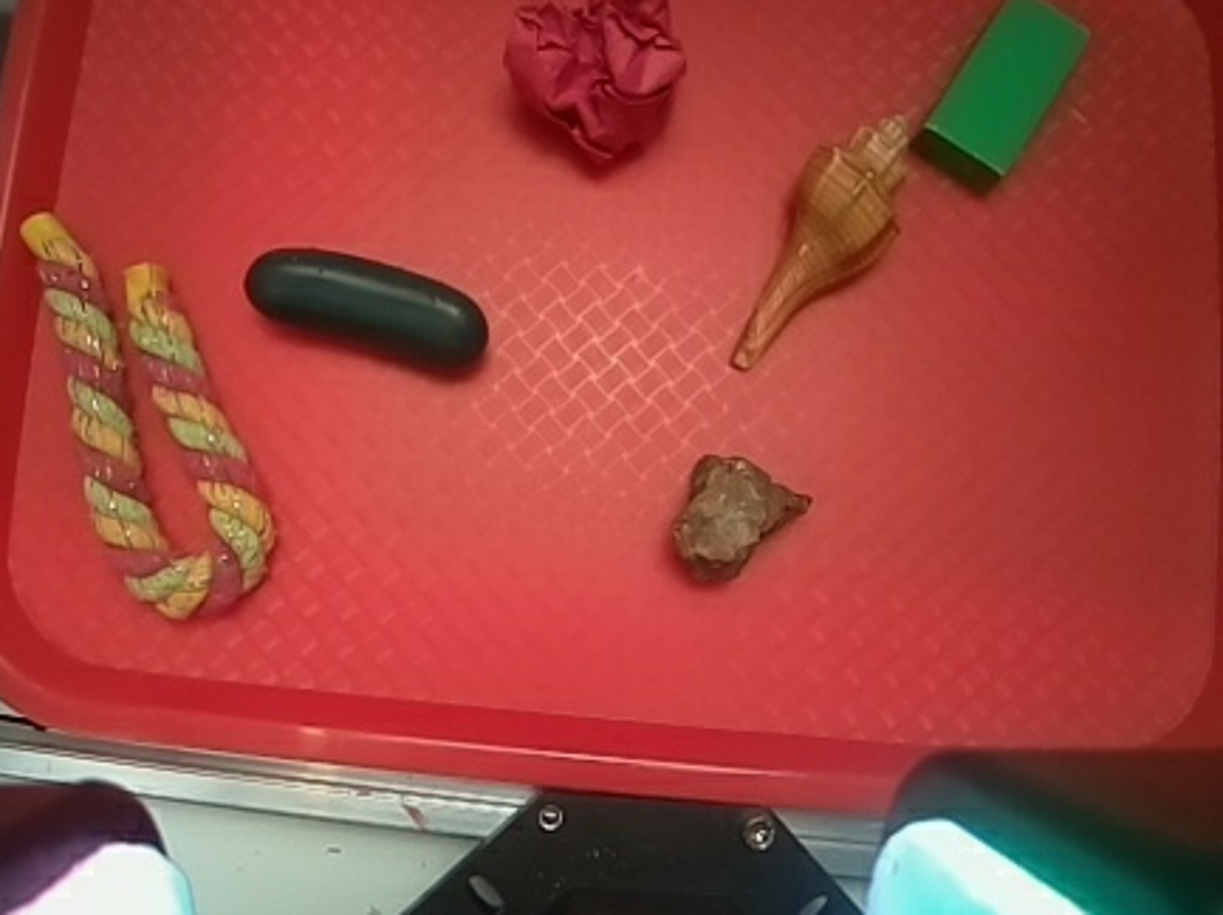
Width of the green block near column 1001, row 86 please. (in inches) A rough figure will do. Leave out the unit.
1
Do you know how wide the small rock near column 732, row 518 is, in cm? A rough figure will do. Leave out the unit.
3
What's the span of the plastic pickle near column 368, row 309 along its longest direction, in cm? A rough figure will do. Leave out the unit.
7
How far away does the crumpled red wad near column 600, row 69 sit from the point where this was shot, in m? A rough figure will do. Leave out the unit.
0.26
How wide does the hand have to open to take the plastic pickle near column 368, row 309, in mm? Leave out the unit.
24
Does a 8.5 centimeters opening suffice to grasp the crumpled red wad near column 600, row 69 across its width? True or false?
True.
